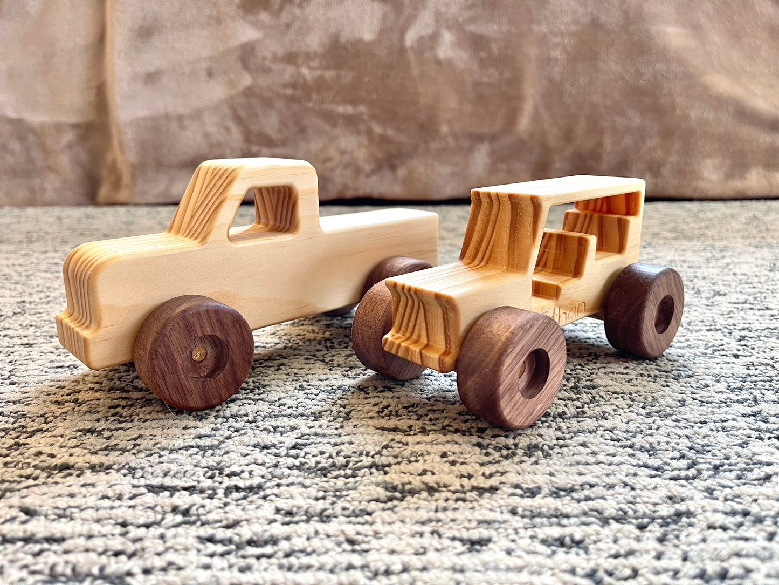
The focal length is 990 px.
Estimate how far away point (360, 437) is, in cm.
42.8
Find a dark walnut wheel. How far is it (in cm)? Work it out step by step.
Position in the image: (512, 366)
Endpoints: (490, 420), (532, 311)
Apparent size = √((532 - 490)² + (420 - 311)²) = 117 px
Physical size ≈ 5.0 cm
Depth = focal length × physical size / apparent size = 990 × 5.0 / 117 = 42.3 cm
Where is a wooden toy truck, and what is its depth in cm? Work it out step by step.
Position in the image: (228, 277)
Endpoints: (60, 339), (434, 215)
Apparent size = √((434 - 60)² + (339 - 215)²) = 394 px
Physical size ≈ 18.9 cm
Depth = focal length × physical size / apparent size = 990 × 18.9 / 394 = 47.5 cm
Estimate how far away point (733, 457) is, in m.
0.409
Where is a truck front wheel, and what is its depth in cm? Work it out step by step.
Position in the image: (194, 351)
Endpoints: (135, 355), (253, 346)
Apparent size = √((253 - 135)² + (355 - 346)²) = 118 px
Physical size ≈ 5.4 cm
Depth = focal length × physical size / apparent size = 990 × 5.4 / 118 = 45.3 cm
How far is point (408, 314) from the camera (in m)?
0.445
